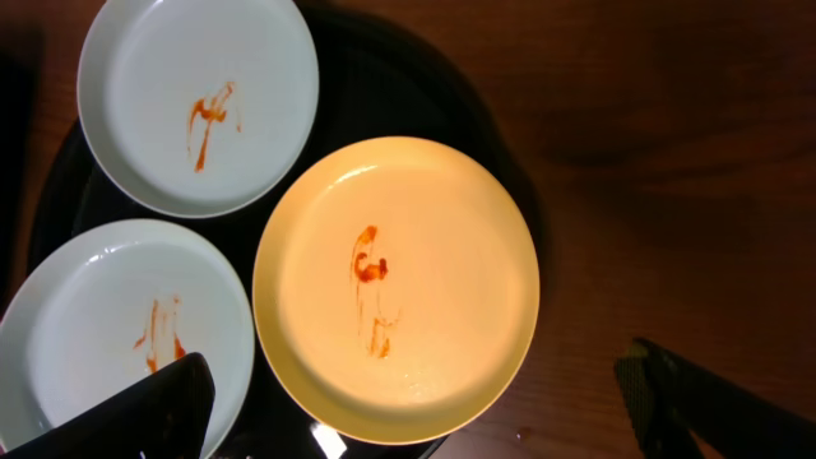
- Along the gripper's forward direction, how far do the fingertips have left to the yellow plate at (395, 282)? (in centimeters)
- 15.6 centimeters
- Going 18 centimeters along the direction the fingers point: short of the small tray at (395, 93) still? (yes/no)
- yes
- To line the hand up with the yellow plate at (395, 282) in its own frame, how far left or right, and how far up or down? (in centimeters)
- 0.6 centimeters to the left / 7.2 centimeters down
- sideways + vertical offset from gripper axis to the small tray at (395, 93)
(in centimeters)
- 0.8 centimeters to the left / 3.6 centimeters up
